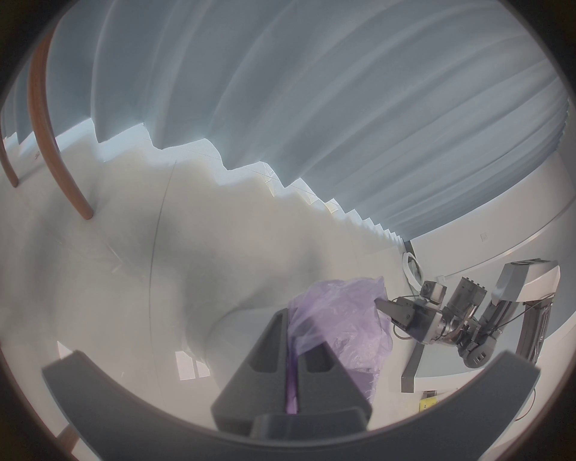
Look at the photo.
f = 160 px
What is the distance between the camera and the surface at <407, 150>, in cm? 42.1 cm
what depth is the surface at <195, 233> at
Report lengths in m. 0.331 m
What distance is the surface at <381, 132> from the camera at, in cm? 41.8 cm
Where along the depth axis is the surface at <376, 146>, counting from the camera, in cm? 45.3 cm
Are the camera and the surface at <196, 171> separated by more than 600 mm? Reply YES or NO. NO
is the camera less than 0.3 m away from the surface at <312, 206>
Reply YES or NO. NO
